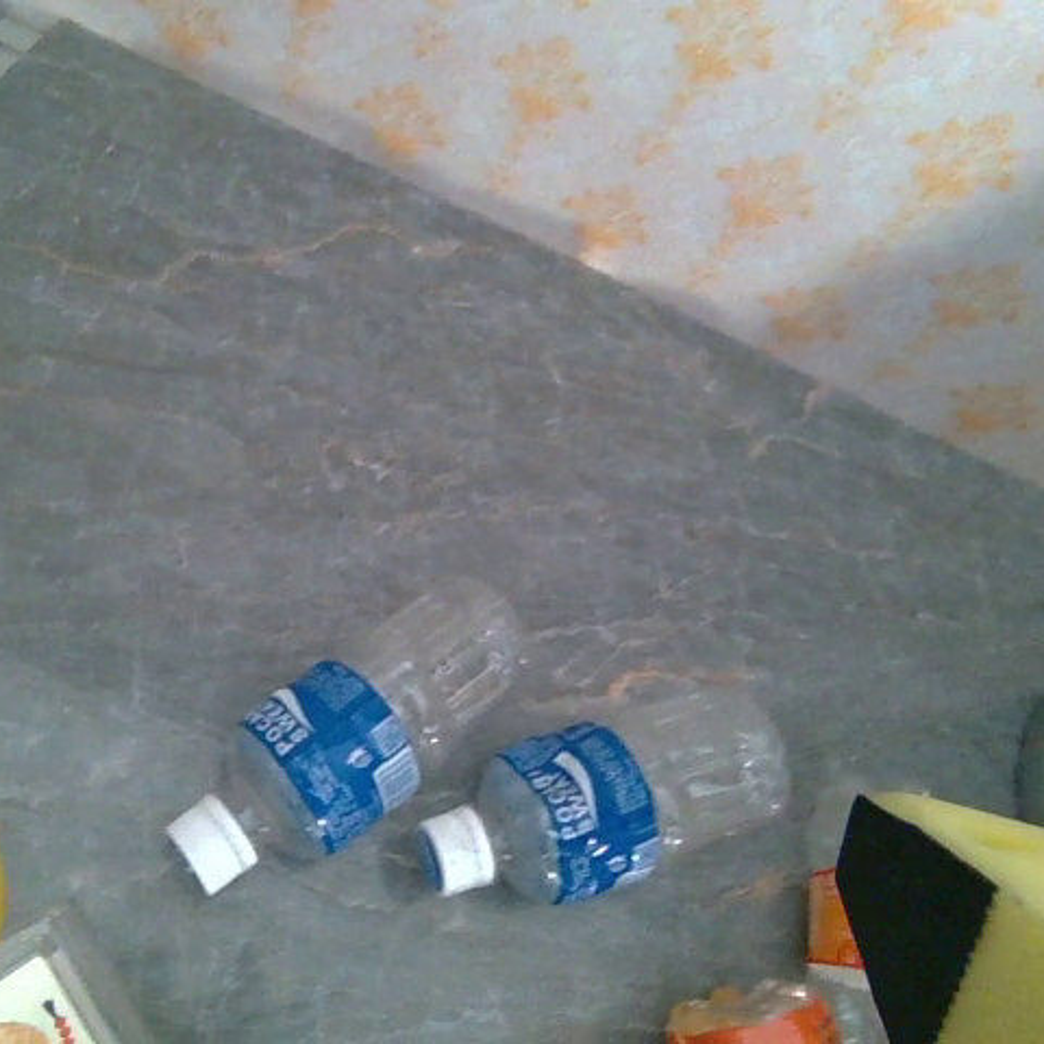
length (the bottle @ (333, 751)):
0.157 m.
distance camera to the white cap @ (207, 836):
0.303 m.
the bottle @ (333, 751) depth value:
0.311 m.
estimated width of the bottle @ (333, 751):
0.062 m.
the white cap @ (207, 836)_width:
0.021 m.
